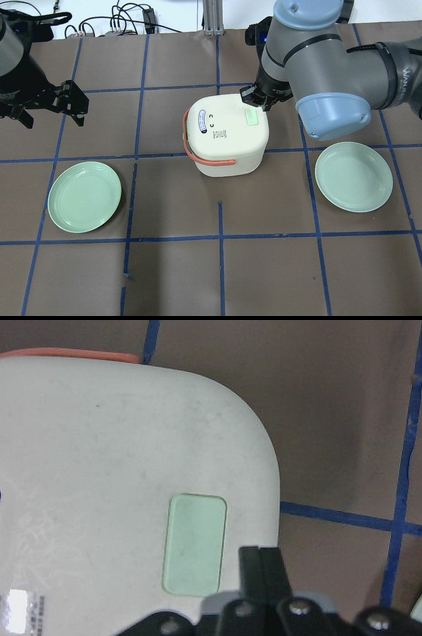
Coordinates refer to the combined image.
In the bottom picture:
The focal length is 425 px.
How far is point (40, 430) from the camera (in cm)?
19.5
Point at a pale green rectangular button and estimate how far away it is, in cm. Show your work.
Location: (196, 543)
Opposite edges: (189, 595), (199, 494)
Apparent size = √((199 − 189)² + (595 − 494)²) = 101 px
Actual size ≈ 4.5 cm
Distance = focal length × actual size ÷ apparent size = 425 × 4.5 ÷ 101 = 18.9 cm
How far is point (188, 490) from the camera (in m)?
0.19
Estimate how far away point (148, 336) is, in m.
0.39
